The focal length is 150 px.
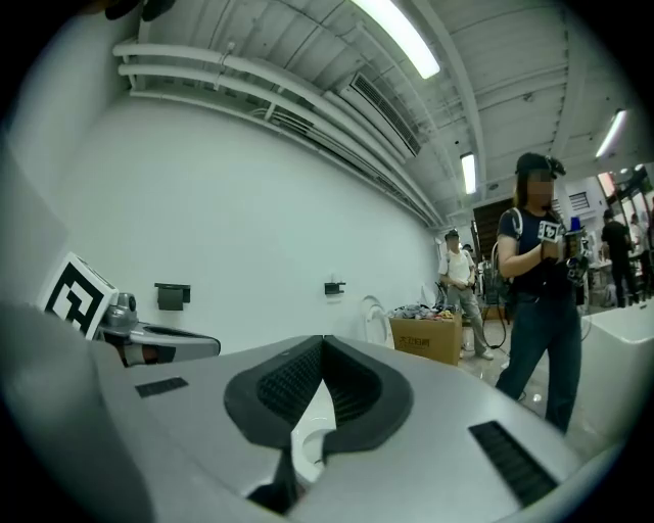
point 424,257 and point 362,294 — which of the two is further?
point 424,257

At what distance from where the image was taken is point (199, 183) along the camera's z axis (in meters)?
0.77

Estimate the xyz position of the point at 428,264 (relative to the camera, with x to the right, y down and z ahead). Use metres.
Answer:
(2.410, 0.120, 3.290)

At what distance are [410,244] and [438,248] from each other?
7.449ft

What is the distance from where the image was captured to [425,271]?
3047 mm

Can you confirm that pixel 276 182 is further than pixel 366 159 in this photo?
No

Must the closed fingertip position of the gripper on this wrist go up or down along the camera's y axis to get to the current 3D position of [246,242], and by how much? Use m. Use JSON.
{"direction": "up", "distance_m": 0.160}

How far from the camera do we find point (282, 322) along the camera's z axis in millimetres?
992

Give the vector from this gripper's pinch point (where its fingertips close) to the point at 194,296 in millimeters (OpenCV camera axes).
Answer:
(-728, 157, 582)

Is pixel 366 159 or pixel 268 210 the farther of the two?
pixel 366 159

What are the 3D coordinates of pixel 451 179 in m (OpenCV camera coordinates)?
(2.267, -1.462, 2.191)

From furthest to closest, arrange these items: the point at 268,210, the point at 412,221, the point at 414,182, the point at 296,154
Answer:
the point at 412,221 → the point at 414,182 → the point at 296,154 → the point at 268,210

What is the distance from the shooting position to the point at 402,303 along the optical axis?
2.09 meters

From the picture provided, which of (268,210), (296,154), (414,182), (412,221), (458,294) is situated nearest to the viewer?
(268,210)

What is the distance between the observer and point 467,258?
1.65m

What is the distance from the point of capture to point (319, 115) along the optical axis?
1108 mm

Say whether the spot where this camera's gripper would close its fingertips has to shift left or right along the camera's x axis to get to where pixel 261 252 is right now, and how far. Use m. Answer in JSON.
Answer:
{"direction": "left", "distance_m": 0.437}

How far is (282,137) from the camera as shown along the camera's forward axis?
1.25 metres

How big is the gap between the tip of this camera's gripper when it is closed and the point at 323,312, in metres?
1.17

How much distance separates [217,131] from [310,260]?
132.2 cm

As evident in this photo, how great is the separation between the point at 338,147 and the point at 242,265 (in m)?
1.57

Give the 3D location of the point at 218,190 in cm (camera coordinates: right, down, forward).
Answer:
(-72.5, -45.6, 85.3)

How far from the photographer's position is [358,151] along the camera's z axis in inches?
57.85

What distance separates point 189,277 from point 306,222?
92.3cm

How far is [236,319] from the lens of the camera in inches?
31.99

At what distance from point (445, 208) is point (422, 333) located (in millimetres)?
3227

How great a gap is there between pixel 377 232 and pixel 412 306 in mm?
1047
